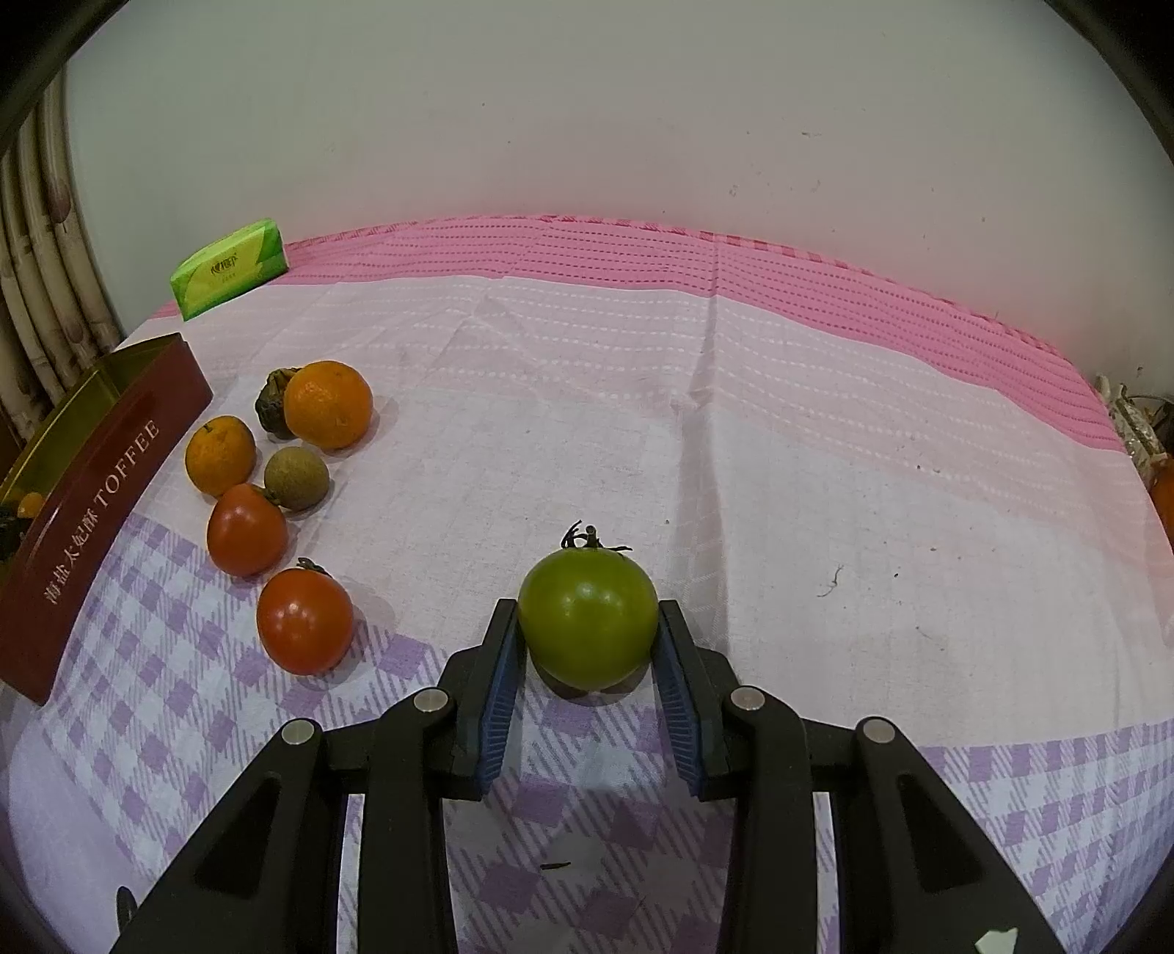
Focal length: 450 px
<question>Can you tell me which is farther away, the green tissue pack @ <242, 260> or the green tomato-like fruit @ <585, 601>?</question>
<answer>The green tissue pack.</answer>
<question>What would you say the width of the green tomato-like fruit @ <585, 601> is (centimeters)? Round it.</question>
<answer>Maybe 3 cm.</answer>
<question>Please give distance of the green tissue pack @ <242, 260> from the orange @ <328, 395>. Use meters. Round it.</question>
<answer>That's roughly 0.36 m.</answer>
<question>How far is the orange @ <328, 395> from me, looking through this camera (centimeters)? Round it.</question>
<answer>It's about 16 cm away.</answer>
